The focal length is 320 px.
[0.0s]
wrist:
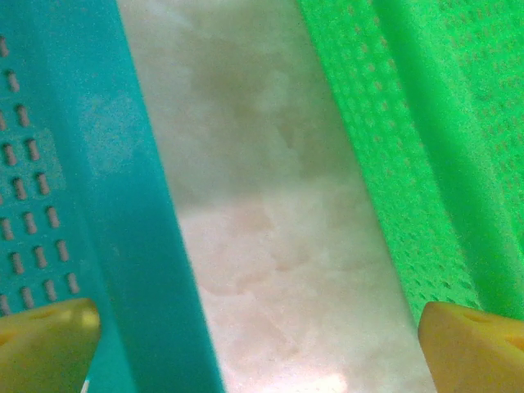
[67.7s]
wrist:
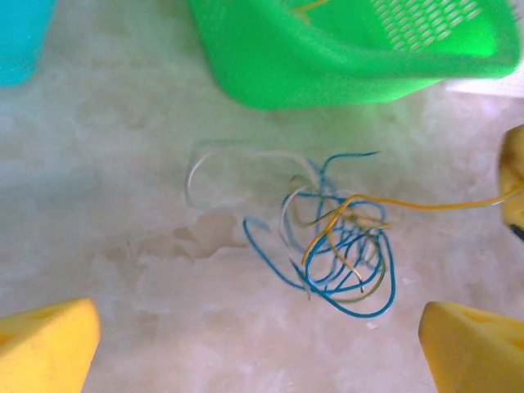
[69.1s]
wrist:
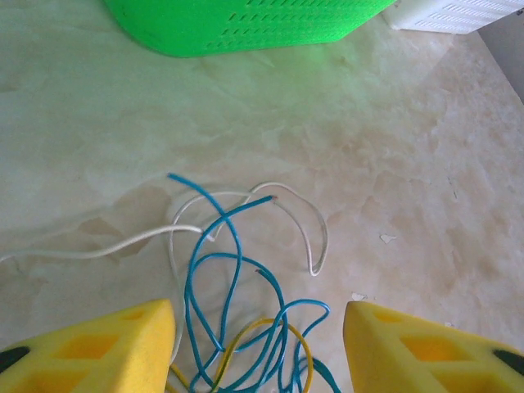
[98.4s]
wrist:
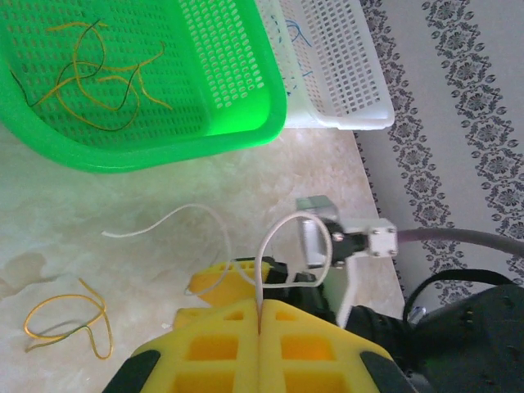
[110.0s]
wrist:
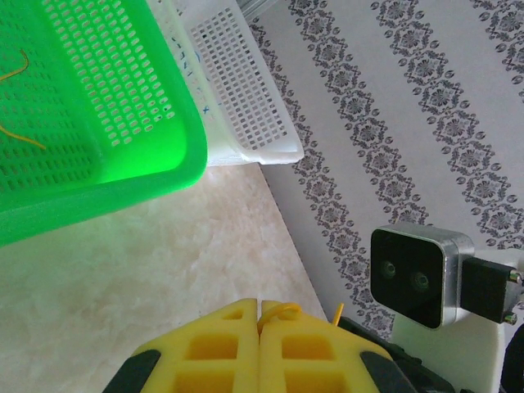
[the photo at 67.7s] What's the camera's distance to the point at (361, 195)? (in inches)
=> About 9.9 in.
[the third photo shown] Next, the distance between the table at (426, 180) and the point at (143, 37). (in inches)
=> Around 9.2 in, point to point.
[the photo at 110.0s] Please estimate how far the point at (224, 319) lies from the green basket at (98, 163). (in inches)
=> Around 10.3 in.
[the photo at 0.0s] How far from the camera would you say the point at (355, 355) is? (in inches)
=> Estimated at 6.9 in.
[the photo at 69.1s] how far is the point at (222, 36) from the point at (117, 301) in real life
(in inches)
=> ~5.4 in
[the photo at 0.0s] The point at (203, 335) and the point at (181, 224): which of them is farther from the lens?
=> That would be the point at (181, 224).
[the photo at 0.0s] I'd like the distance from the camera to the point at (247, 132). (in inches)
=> It's about 6.4 in away.
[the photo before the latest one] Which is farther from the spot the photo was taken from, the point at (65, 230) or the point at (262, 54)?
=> The more distant is the point at (262, 54).
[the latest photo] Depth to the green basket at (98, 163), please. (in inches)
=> Somewhere near 11.5 in.
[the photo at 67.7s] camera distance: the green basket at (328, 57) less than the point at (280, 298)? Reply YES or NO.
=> YES
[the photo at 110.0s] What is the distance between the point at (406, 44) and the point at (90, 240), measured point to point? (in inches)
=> Looks like 23.8 in.
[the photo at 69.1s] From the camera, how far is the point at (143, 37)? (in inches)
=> Roughly 6.5 in.
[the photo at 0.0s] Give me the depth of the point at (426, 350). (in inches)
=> The point at (426, 350) sits about 3.6 in away.
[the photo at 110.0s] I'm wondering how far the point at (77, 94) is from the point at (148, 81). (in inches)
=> Straight line: 2.8 in.
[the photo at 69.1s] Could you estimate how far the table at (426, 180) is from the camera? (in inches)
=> About 10.5 in from the camera.
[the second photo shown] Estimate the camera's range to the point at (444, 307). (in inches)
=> The camera is 3.3 in from the point at (444, 307).
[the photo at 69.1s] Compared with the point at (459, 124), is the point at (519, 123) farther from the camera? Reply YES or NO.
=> YES
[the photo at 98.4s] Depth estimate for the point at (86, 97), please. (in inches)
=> That's 11.7 in.
